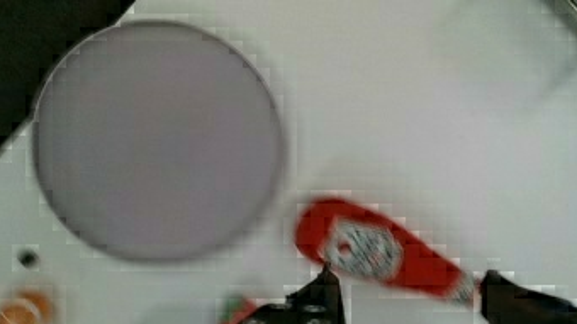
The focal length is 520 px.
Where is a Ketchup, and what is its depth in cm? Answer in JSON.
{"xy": [380, 256], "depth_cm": 51.7}
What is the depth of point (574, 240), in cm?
55.4
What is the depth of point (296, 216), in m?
0.552
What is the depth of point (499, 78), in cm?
56.2
